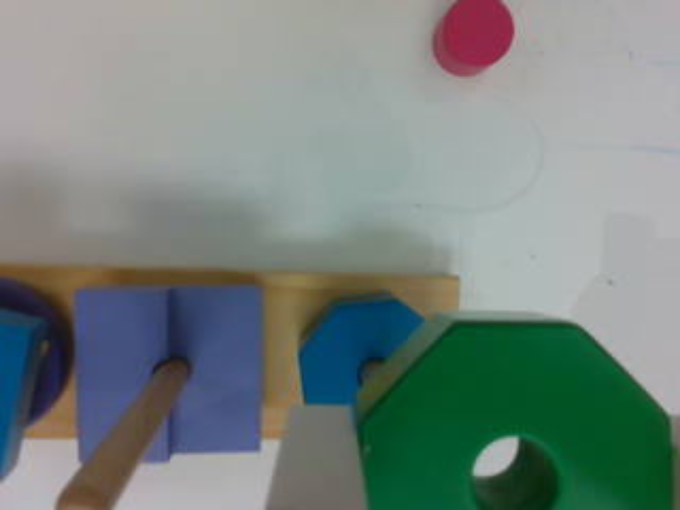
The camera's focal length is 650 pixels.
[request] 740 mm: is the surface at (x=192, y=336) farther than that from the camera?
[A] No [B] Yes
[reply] [A]
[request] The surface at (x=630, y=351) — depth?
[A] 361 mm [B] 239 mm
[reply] [A]
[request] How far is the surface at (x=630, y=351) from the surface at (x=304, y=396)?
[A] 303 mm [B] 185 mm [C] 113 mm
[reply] [B]
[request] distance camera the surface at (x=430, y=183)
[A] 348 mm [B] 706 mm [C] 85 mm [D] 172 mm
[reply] [A]
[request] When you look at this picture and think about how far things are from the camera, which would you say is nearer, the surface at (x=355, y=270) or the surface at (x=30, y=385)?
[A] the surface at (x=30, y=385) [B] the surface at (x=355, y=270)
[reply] [A]
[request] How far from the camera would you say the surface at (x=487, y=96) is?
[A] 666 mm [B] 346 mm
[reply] [B]
